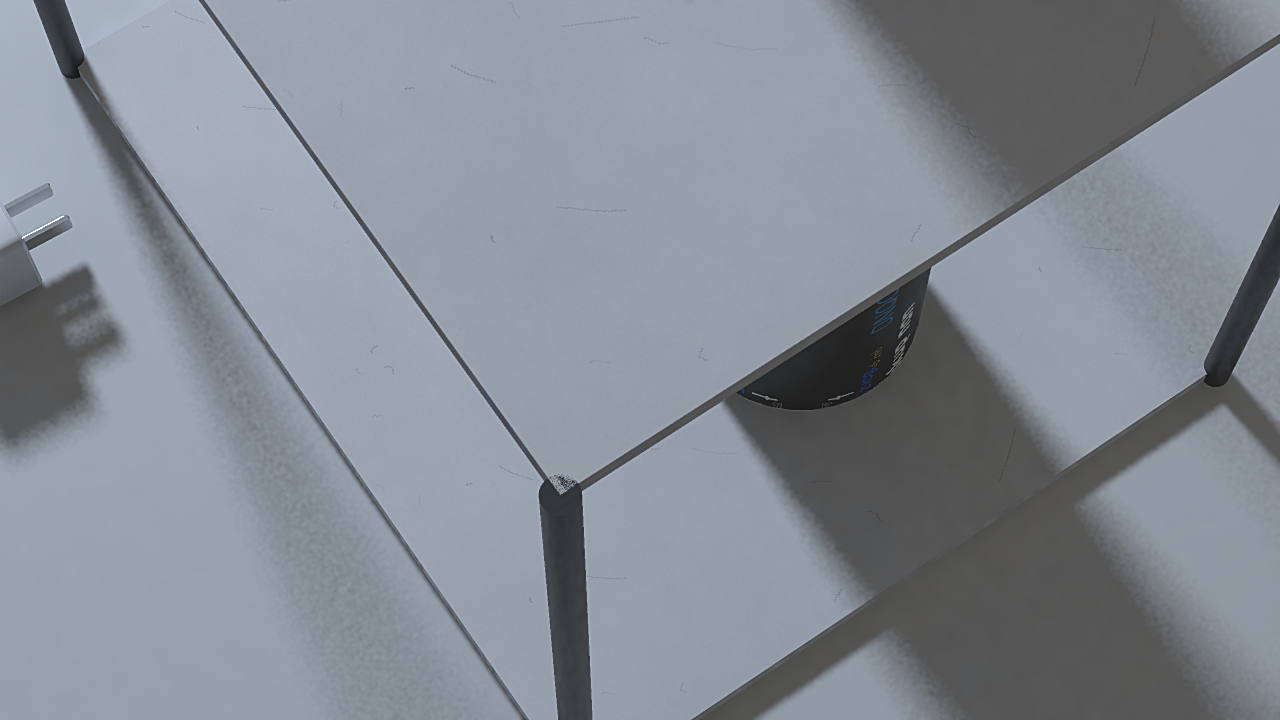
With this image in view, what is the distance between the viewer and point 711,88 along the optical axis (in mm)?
618

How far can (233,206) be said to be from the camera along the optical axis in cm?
88.1

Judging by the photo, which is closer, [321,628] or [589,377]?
[589,377]

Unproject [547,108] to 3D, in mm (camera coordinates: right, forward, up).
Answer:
(-20, 616, 54)

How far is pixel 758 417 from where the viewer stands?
85.4 centimetres

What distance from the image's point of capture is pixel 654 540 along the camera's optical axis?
0.839 m

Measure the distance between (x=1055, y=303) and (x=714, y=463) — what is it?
4.59 inches

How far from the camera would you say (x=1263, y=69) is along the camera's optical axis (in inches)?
35.71

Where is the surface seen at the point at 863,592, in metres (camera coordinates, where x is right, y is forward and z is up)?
(0.065, 0.833, -0.068)

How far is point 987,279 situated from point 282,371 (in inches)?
8.53

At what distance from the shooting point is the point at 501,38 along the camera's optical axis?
2.042 ft

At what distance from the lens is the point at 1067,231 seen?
0.878 metres

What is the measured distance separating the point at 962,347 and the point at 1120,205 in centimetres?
7.3

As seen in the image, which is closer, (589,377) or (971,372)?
(589,377)

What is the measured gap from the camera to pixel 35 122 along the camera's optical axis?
89.8 cm

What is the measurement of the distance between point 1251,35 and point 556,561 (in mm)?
190

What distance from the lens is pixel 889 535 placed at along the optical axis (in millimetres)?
840

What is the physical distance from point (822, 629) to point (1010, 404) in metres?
0.091

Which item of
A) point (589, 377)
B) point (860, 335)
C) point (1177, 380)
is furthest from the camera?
point (1177, 380)

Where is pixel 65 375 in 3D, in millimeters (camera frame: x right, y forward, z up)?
(-174, 865, -5)

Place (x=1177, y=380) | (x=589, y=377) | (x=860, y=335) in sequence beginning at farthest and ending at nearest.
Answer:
1. (x=1177, y=380)
2. (x=860, y=335)
3. (x=589, y=377)

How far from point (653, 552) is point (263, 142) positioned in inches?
7.14
